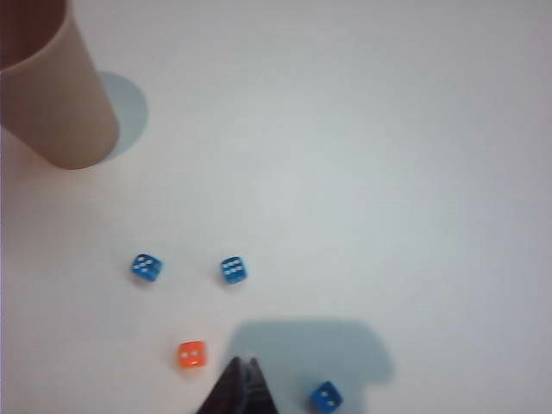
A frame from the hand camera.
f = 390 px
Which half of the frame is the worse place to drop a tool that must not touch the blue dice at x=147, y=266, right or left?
left
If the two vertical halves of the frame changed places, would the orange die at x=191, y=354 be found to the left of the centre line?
no
